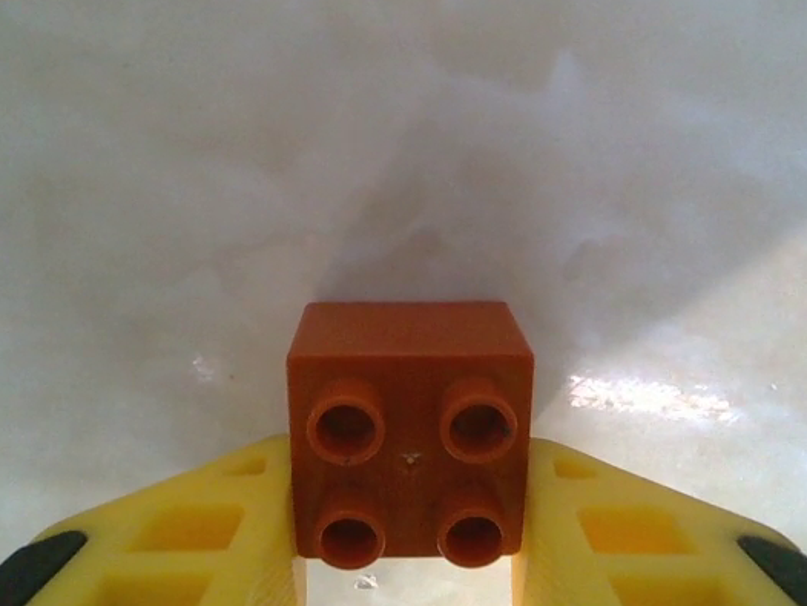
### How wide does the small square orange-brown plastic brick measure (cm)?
Maybe 3.1 cm.

